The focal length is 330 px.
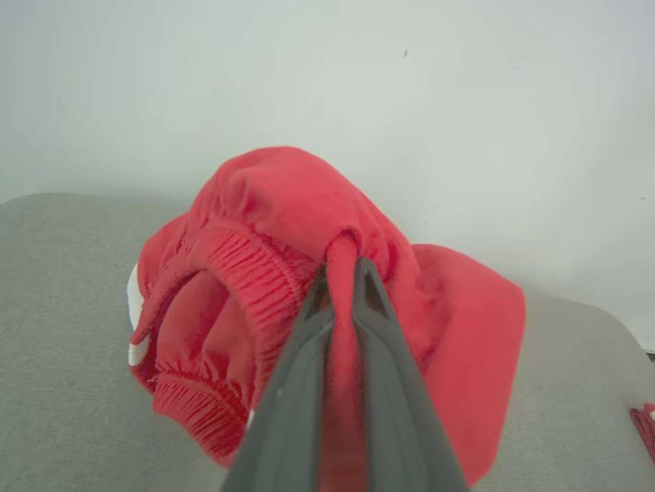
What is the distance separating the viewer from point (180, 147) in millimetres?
472

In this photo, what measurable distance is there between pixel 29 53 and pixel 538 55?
0.63 m

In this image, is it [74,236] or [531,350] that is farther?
[531,350]

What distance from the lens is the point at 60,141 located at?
451 millimetres

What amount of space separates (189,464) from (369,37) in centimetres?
47.9

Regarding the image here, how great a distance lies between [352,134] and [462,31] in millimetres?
184

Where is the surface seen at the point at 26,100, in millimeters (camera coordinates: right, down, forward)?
(-376, -182, 413)

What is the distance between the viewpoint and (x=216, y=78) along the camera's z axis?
1.372ft

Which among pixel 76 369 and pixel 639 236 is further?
pixel 639 236

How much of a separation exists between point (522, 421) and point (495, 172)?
38.0 centimetres

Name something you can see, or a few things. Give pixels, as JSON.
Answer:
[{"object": "garment", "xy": [245, 273]}]

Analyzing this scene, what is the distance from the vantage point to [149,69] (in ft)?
1.33

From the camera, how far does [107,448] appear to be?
0.25 meters

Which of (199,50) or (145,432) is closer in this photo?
(145,432)

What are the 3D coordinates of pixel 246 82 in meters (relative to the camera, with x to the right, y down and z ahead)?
(-0.101, -0.206, 0.424)

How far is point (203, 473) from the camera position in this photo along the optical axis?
0.828 feet

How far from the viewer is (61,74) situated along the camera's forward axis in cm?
39.8

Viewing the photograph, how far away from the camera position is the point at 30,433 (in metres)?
0.24
